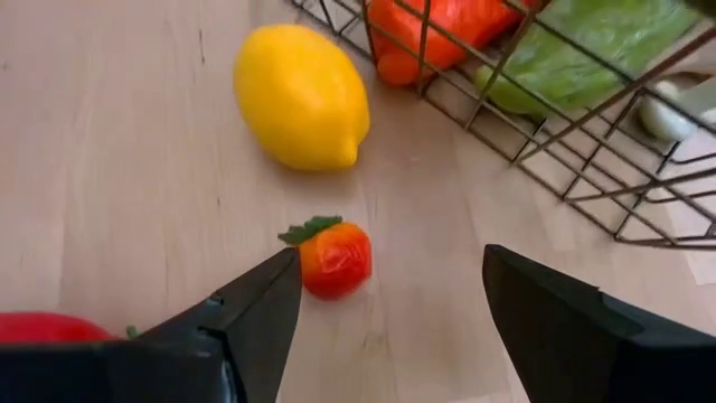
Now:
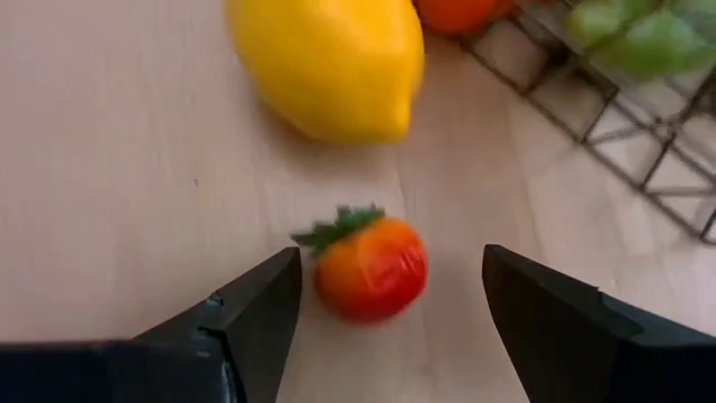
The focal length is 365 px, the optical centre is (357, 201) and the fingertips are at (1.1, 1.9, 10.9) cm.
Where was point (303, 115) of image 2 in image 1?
[284, 154]
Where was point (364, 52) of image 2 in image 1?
[317, 109]
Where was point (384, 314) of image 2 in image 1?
[337, 293]
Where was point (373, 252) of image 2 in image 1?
[326, 245]
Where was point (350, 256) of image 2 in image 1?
[312, 249]
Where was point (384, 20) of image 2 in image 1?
[332, 88]
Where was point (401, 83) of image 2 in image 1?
[347, 129]
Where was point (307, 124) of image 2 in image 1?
[287, 160]
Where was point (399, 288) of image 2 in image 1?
[347, 272]
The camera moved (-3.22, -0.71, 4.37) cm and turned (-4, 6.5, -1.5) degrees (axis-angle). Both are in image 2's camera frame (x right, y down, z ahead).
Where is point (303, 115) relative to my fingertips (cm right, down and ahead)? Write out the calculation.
Match in image 1: (284, 154)
Lens distortion: small
Corrected for the turn = (284, 154) rotated by (4, -6.5, 1.5) degrees = (240, 123)
Shift in x = 240 − 303 = -63 px
Pixels from centre = 240 − 357 = -117 px
Depth = (focal length × move right − pixels from centre × move ahead) / shift = (365 × (-3.22) − (-117) × 4.37) / (-63) = (-1175.3 − (-511.29)) / (-63) = -664.01 / (-63) = 10.5 cm
Right of the camera = (x − centre x) × depth / focal length = (303 − 357) × 10.5 / 365 = -1.6 cm
Down from the camera = (y − centre y) × depth / focal length = (115 − 201) × 10.5 / 365 = -2.5 cm
Offset = (right, down, depth) − fingertips = (-1.6, -2.5, 10.5) − (1.1, 1.9, 10.9) = (-2.7, -4.4, -0.4) cm
Between the fingers? no
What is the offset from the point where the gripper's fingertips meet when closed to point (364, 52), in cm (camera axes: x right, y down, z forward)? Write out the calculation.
Match in image 1: (317, 109)
Lens distortion: small
Corrected for the turn = (317, 109) rotated by (4, -6.5, 1.5) degrees = (276, 78)
Shift in x = 276 − 364 = -88 px
Pixels from centre = 276 − 357 = -81 px
Depth = (focal length × move right − pixels from centre × move ahead) / shift = (365 × (-3.22) − (-81) × 4.37) / (-88) = (-1175.3 − (-353.97)) / (-88) = -821.33 / (-88) = 9.3 cm
Right of the camera = (x − centre x) × depth / focal length = (364 − 357) × 9.3 / 365 = 0.2 cm
Down from the camera = (y − centre y) × depth / focal length = (52 − 201) × 9.3 / 365 = -3.8 cm
Offset = (right, down, depth) − fingertips = (0.2, -3.8, 9.3) − (1.1, 1.9, 10.9) = (-0.9, -5.7, -1.6) cm
Between the fingers? no
